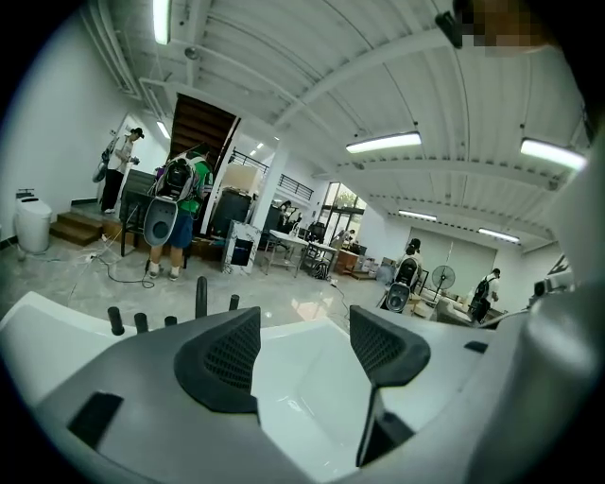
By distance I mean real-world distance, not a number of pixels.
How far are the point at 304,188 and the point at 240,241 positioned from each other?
435.1cm

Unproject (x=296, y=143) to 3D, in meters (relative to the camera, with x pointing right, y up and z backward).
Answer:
(-0.205, 2.034, -2.632)

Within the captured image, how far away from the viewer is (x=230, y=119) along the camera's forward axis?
219.6 cm

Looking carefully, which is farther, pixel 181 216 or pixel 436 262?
pixel 436 262

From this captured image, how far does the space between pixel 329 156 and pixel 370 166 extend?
1041 millimetres

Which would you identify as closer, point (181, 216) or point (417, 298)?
point (181, 216)

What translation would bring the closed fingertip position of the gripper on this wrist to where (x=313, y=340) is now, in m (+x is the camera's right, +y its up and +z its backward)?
(0.027, -0.434, -0.498)

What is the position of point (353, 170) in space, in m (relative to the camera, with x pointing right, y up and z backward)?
(1.123, 1.680, -3.129)

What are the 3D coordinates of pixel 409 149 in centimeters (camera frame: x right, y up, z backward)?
(175.1, 153.8, -185.4)

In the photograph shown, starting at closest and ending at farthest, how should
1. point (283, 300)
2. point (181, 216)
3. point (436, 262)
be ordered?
point (181, 216) < point (283, 300) < point (436, 262)

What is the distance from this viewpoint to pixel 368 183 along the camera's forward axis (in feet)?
12.738

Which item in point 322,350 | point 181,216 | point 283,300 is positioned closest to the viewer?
point 322,350

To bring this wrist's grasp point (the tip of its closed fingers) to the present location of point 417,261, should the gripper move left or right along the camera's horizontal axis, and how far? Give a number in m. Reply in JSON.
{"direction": "right", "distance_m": 1.706}

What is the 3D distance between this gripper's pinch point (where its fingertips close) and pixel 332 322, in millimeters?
819

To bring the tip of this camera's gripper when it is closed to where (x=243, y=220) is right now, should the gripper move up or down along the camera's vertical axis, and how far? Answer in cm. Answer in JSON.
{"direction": "up", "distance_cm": 45.0}

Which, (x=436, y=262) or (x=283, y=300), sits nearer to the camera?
(x=283, y=300)

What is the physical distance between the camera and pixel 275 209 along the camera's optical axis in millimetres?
3087

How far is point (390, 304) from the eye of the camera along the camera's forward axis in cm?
196.1

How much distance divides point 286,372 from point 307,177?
242.74 inches

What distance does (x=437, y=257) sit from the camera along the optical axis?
14.344ft

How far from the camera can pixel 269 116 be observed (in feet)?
6.971

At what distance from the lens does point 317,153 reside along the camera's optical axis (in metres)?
3.008

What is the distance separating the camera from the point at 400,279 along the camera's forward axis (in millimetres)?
2065

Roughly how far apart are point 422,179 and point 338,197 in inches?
139.23

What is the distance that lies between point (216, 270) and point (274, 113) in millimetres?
2969

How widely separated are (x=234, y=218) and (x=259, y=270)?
1116 mm

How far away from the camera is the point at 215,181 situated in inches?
88.49
